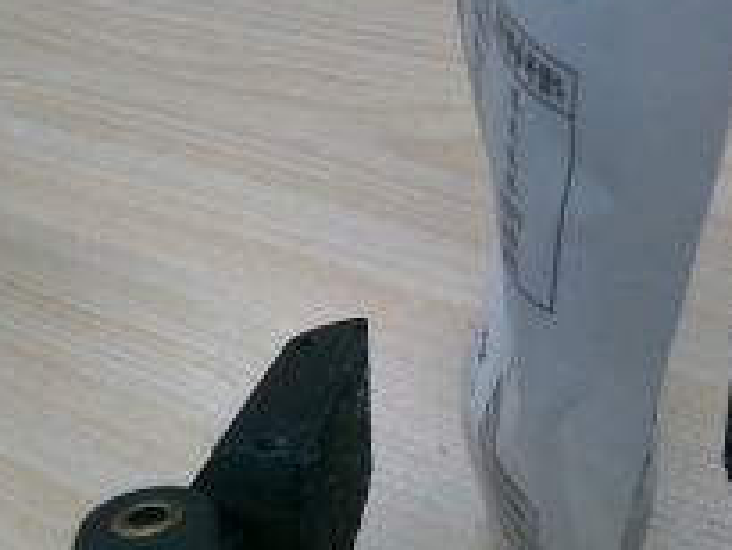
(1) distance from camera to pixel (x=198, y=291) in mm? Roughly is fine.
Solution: approximately 215 millimeters
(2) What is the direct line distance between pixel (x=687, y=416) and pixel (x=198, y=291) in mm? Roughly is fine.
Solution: approximately 129 millimeters
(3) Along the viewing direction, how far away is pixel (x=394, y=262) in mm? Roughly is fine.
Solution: approximately 211 millimeters
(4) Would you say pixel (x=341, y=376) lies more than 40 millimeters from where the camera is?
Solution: yes
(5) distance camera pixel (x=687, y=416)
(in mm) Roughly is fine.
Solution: approximately 164 millimeters
